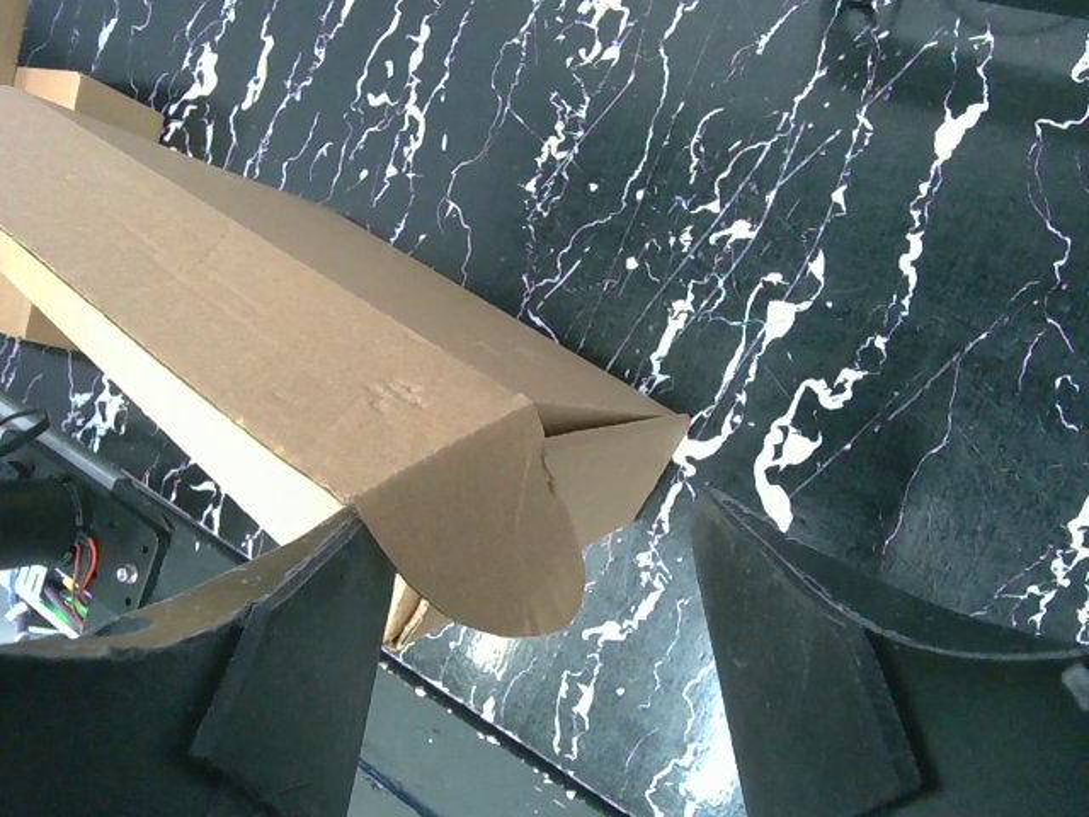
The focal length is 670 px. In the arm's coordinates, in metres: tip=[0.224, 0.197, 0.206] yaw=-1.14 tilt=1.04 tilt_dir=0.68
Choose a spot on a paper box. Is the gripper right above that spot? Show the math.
Paper box: pixel (327, 375)
Going straight down, the gripper lands at: (705, 497)
Offset right in the picture ≈ -0.051 m
Offset up in the picture ≈ 0.031 m
Picture right, in the arm's axes = (cos(yaw), sin(yaw)) = (cos(-1.14), sin(-1.14)) = (0.418, -0.909)
Picture up, in the arm's axes = (-sin(yaw), cos(yaw)) = (0.909, 0.418)
Move = offset right × picture right + offset up × picture up = -0.051 × (0.418, -0.909) + 0.031 × (0.909, 0.418) = (0.007, 0.059) m
Goal = tip + move = (0.224, 0.197) + (0.007, 0.059) = (0.231, 0.256) m
Distance to move = √(0.007² + 0.059²) = 0.059 m
Lined up (within 0.02 m)? 0.059 ≥ 0.02, so no
